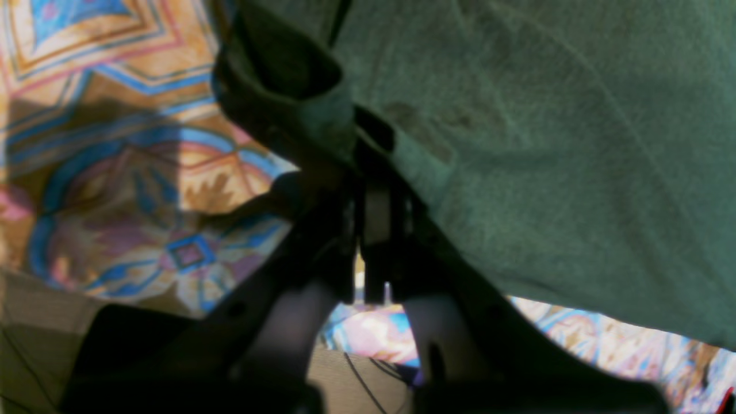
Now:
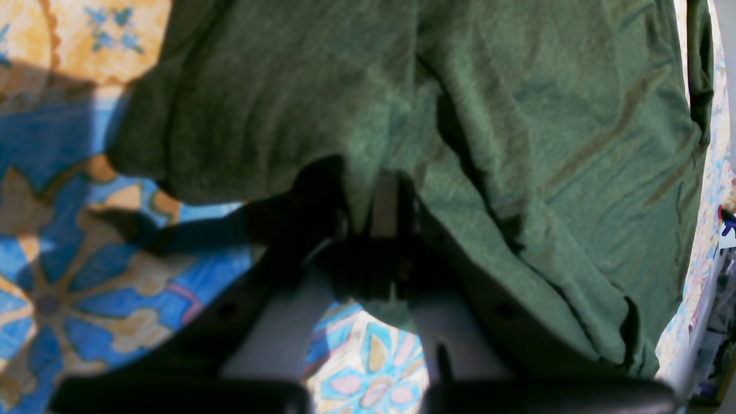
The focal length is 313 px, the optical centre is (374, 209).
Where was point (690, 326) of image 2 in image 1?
out of view
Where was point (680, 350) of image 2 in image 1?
out of view
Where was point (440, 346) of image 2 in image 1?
on the gripper
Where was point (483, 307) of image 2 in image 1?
on the gripper
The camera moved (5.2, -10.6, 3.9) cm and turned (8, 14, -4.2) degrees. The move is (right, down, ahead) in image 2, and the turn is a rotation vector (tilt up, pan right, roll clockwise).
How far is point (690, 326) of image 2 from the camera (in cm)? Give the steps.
Match in image 1: out of view, so can't triangulate
Depth ≈ 68.4 cm
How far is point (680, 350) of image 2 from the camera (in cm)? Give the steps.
Match in image 1: out of view, so can't triangulate
Depth ≈ 65.6 cm
